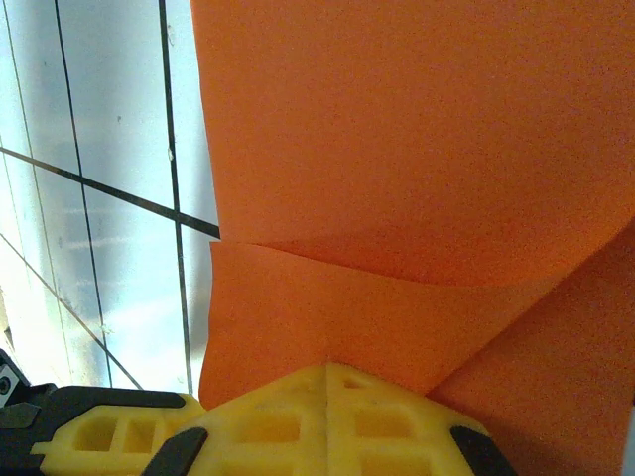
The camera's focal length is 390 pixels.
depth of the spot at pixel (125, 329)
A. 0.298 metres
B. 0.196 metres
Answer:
B
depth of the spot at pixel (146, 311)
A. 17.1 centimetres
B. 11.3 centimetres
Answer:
A
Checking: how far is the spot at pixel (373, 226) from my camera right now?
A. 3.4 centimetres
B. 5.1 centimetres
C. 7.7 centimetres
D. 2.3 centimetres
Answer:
C
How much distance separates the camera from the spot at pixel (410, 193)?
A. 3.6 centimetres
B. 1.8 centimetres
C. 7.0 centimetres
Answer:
C
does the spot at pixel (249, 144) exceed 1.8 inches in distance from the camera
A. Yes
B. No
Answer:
A
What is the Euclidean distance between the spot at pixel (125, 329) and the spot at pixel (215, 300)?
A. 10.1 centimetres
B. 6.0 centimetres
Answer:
A
